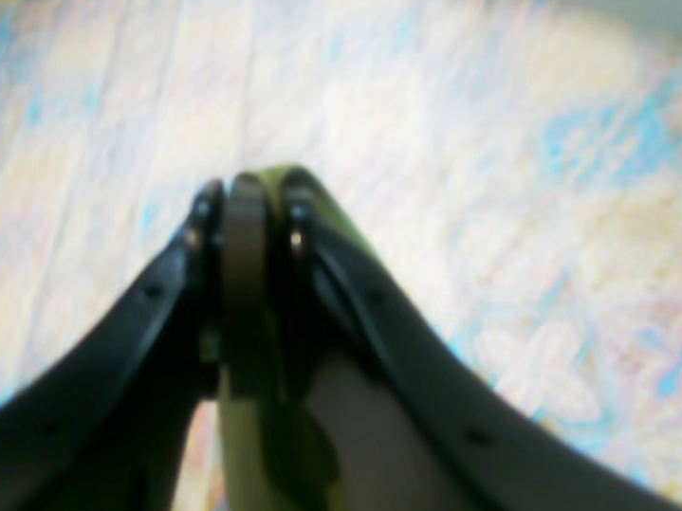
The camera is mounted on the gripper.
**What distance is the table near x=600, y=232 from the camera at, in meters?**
0.415 meters

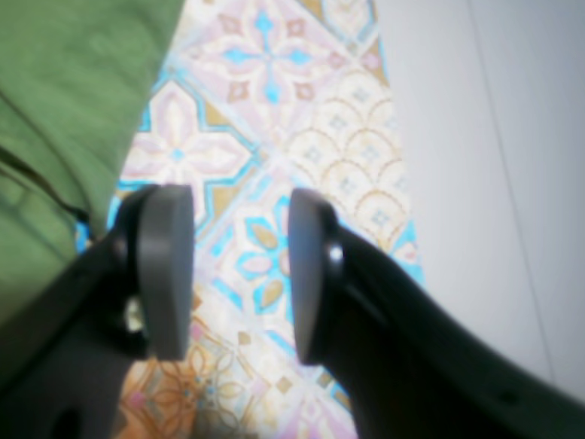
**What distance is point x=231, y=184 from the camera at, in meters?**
0.238 meters

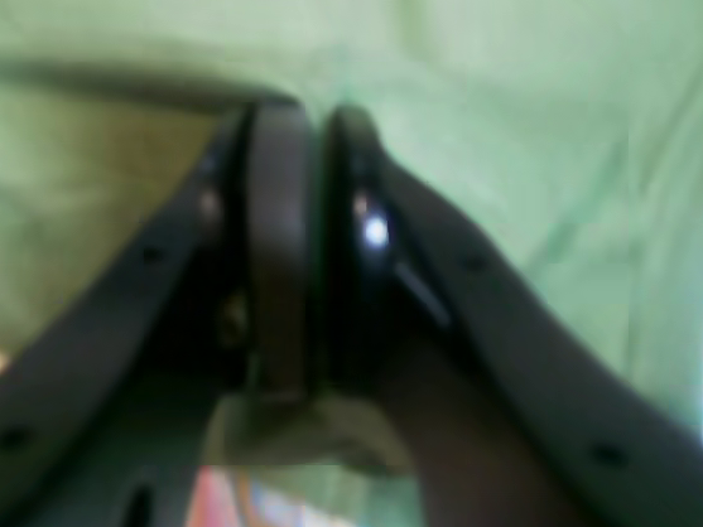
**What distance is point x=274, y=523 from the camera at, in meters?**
0.222 meters

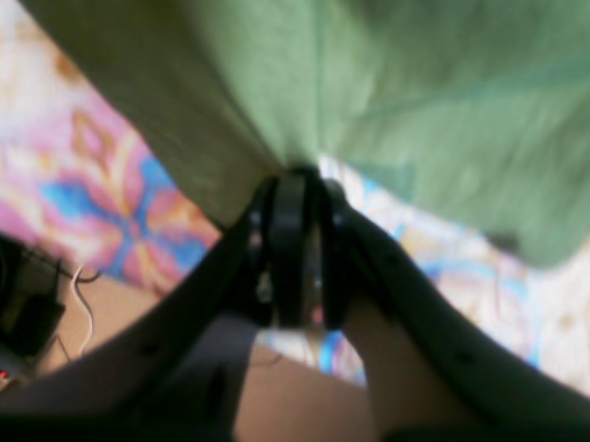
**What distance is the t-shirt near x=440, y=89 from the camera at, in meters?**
0.102 meters

